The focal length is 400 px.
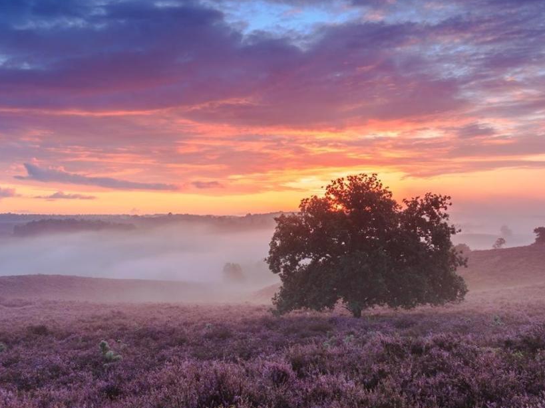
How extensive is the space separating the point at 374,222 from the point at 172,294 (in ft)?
210

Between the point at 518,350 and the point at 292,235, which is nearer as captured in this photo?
the point at 518,350

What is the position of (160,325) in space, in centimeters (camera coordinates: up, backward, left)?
(-643, -2059, 594)

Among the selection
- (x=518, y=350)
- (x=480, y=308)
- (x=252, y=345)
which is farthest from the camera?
(x=480, y=308)

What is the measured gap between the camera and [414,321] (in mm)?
18749

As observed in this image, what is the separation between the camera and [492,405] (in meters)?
5.28

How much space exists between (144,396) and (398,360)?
476cm

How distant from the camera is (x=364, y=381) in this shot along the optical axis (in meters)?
6.76

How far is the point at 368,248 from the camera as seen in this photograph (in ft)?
75.4

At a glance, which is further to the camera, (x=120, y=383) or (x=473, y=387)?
(x=120, y=383)

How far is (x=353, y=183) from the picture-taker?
23.4m

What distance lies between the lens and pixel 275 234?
76.8 ft

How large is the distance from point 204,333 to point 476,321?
11.9m

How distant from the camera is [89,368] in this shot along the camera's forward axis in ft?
37.3

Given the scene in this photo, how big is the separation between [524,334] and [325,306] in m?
13.6

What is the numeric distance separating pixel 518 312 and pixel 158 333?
19.2 meters

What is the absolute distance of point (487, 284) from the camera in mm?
50700

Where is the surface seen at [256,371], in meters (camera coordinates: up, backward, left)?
(-3.15, -7.41, 0.31)

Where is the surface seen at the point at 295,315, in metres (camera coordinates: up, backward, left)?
(-7.08, -25.16, -1.38)

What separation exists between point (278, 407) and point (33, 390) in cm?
710

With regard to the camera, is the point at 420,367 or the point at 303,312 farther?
the point at 303,312

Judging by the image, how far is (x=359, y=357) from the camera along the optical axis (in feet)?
27.9

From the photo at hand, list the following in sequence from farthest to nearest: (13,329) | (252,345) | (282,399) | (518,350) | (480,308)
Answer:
1. (480,308)
2. (13,329)
3. (252,345)
4. (518,350)
5. (282,399)
